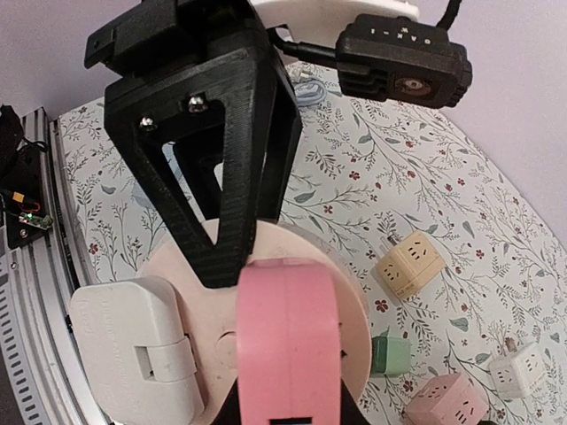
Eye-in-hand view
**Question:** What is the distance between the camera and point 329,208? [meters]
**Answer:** About 0.405 m

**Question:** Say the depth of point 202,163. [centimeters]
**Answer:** About 14.6 cm

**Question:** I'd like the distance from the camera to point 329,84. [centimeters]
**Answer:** About 57.2 cm

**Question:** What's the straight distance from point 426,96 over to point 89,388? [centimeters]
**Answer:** About 38.0 cm

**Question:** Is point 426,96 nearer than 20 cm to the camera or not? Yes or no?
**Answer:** Yes

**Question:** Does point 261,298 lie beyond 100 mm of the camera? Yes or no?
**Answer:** No

